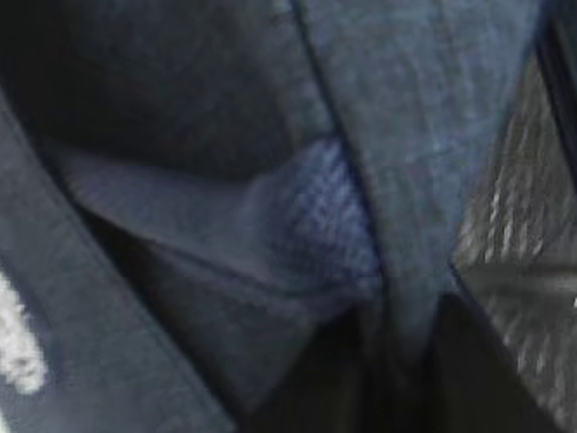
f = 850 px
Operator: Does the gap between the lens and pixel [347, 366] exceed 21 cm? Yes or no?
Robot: no
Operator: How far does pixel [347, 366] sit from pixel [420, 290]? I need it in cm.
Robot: 1 cm
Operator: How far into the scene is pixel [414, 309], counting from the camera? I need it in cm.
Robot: 9 cm
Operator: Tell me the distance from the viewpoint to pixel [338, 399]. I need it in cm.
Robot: 9 cm
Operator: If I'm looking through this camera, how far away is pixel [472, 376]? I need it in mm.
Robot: 92 mm
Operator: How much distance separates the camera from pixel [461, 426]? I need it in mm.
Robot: 82 mm
